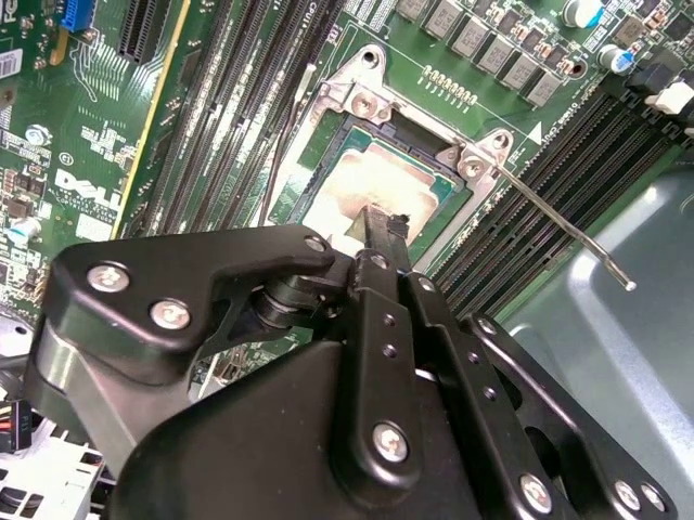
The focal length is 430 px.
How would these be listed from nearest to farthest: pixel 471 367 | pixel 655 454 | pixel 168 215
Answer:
pixel 471 367 → pixel 655 454 → pixel 168 215

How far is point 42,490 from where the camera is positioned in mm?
219

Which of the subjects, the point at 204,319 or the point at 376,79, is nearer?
the point at 204,319

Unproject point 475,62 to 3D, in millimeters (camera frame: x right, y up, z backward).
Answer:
(42, 63, -136)

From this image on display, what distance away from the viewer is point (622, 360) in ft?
0.494

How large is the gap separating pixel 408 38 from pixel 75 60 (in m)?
0.111

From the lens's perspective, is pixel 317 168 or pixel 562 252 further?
pixel 562 252

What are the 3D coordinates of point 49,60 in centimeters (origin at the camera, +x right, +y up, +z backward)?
(-9.1, 6.1, -13.0)

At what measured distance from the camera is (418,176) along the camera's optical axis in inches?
6.22

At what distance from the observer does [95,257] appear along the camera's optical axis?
0.072 m

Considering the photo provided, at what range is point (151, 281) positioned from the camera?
73mm

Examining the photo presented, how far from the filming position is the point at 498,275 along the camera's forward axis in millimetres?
190

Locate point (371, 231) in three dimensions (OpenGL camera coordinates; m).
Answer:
(0.009, 0.009, -0.148)

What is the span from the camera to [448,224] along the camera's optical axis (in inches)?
6.95

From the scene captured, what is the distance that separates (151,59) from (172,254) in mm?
91

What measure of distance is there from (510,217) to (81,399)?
156 millimetres

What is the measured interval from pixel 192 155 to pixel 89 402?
0.113m

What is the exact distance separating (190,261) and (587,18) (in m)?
0.132

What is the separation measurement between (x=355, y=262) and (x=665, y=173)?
0.131m

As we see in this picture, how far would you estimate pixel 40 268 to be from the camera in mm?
193

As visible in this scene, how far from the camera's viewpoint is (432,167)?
15.8 cm

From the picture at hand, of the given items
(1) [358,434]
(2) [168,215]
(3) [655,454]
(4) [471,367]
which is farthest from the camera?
(2) [168,215]

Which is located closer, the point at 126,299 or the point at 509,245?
the point at 126,299
